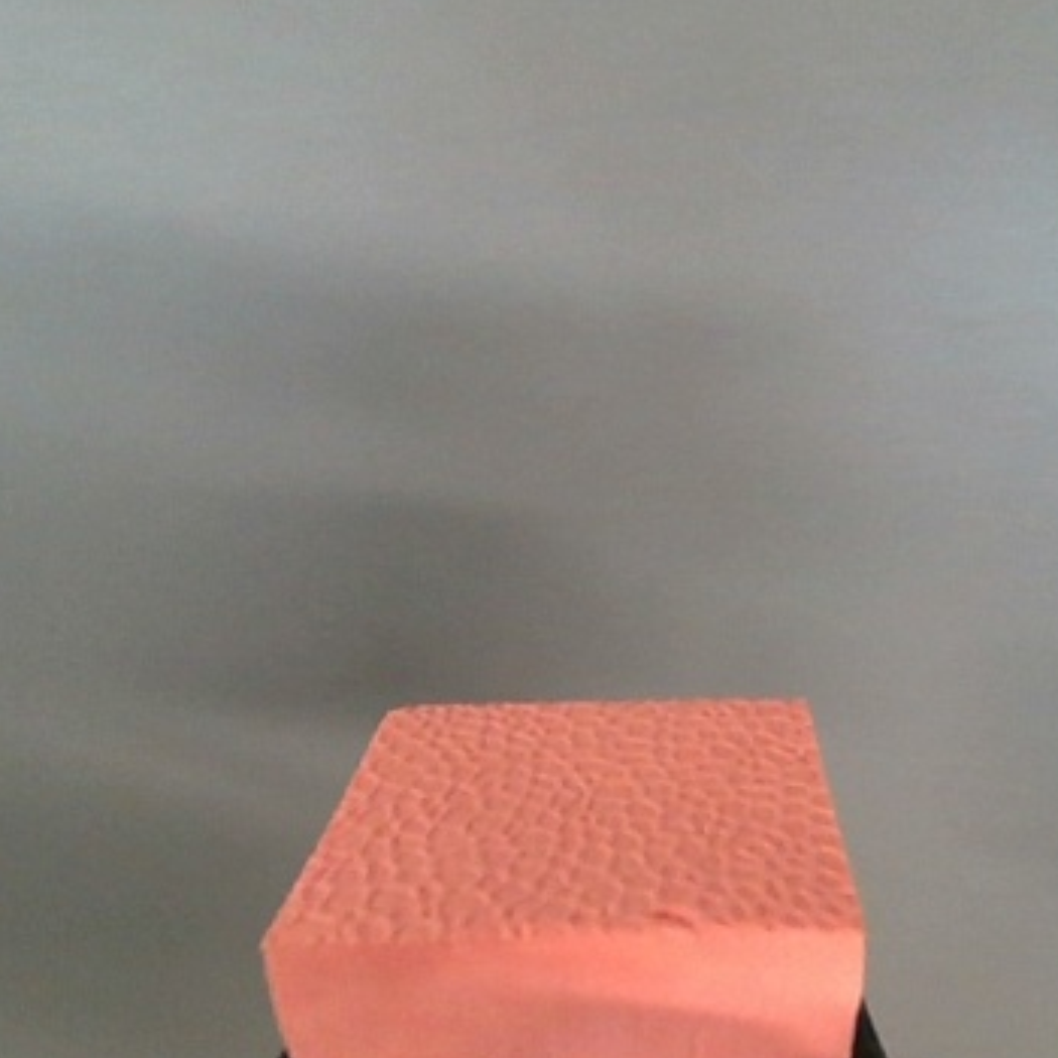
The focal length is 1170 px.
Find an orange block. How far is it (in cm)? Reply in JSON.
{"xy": [563, 947], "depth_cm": 11.5}
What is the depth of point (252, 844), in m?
0.39
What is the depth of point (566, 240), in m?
0.34
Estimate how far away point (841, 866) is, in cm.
12.8
